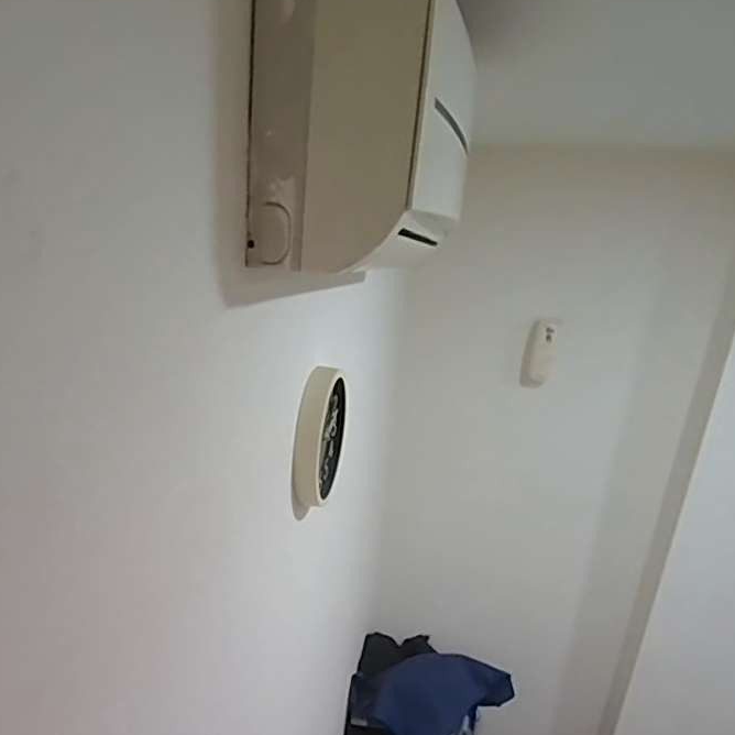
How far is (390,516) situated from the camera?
8.835 ft

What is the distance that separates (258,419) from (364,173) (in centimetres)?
155.5

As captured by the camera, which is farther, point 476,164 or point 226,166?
point 476,164

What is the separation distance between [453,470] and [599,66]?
1446 millimetres

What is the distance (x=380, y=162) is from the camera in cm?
66.5

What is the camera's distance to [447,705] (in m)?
2.22

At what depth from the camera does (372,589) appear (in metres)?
2.71

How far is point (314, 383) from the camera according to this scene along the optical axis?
1.02 meters

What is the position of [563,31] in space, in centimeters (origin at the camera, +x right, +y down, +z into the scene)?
(51.1, -87.1, 190.6)

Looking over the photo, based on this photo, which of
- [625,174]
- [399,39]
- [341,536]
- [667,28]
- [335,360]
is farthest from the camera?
[341,536]

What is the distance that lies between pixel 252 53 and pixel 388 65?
13.5cm

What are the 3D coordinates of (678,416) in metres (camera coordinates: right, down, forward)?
(1.116, 0.199, 2.358)

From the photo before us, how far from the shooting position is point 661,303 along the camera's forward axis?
219.6 centimetres

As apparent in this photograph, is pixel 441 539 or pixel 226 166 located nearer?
pixel 226 166

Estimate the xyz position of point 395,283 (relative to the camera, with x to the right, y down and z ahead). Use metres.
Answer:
(0.091, -0.289, 2.386)

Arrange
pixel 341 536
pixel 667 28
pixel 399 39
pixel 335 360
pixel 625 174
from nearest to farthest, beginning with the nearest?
pixel 399 39
pixel 667 28
pixel 625 174
pixel 335 360
pixel 341 536

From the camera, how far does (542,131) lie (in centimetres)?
213.6

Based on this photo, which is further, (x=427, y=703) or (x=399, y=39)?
(x=427, y=703)

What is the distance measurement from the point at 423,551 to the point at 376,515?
29.2 centimetres

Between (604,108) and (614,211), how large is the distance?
0.30 m

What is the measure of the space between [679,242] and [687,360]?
408mm

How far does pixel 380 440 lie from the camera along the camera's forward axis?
258.6cm

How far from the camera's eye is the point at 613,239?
2.20 meters
